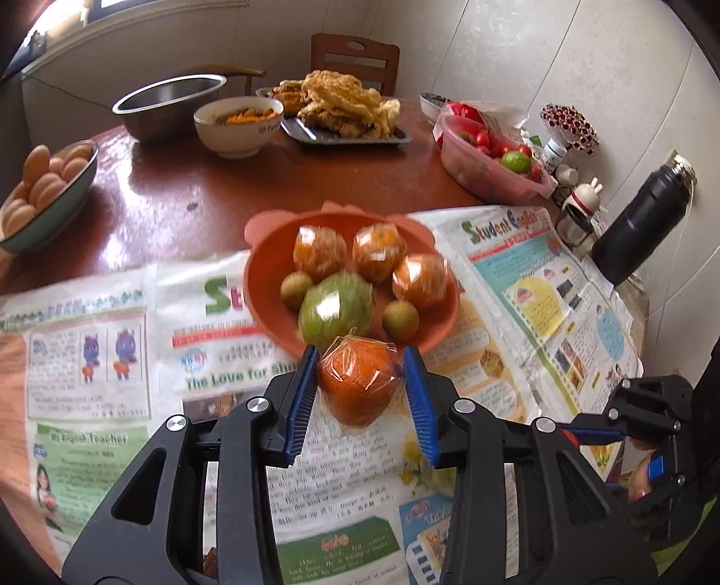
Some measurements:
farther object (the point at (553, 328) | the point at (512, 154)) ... The point at (512, 154)
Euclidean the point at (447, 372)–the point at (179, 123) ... 42.9 centimetres
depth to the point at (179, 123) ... 26.9 centimetres
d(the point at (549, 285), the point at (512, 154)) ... 19.8 centimetres
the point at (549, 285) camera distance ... 29.5 centimetres
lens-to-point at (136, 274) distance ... 16.8 centimetres
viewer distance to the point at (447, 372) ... 19.4 centimetres
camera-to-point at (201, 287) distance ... 18.1 centimetres
